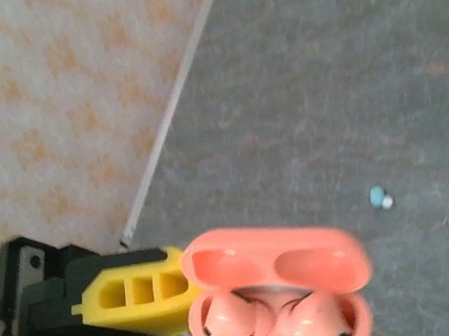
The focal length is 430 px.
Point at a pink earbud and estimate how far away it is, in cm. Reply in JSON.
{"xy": [310, 319], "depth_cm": 13.3}
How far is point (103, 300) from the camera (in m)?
0.16
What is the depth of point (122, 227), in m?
0.79
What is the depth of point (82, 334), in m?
0.17
